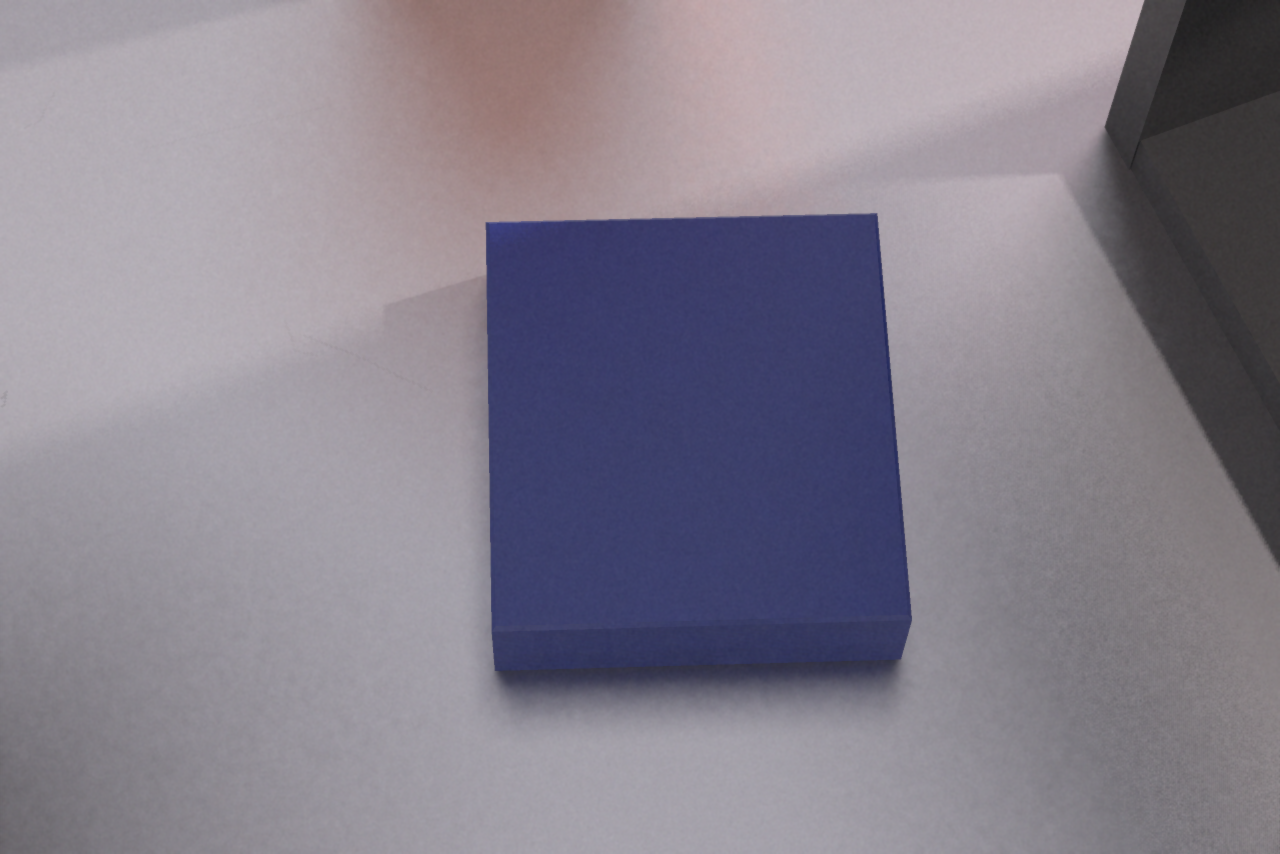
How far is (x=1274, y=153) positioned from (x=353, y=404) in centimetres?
19.8

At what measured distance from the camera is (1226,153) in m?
0.579

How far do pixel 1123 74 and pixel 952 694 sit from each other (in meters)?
0.136

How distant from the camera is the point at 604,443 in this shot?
535 mm

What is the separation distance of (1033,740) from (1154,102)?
0.438ft

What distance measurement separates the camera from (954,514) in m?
0.554

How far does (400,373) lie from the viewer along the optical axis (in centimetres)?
56.6

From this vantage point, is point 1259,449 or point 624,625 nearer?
point 624,625

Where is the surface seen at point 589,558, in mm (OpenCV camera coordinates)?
(-10, 25, 525)

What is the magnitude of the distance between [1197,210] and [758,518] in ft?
0.391

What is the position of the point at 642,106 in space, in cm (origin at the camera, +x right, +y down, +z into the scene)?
(0.1, -6.8, 59.5)

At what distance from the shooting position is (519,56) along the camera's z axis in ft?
1.968

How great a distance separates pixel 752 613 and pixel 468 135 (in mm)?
133

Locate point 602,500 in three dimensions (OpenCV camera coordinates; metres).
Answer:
(-0.007, 0.014, 0.530)

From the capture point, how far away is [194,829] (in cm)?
52.3

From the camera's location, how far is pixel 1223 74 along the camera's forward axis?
56.8 centimetres

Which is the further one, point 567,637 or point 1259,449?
point 1259,449

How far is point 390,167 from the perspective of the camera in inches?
23.11

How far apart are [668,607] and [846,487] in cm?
4.2

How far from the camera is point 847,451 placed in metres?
0.536
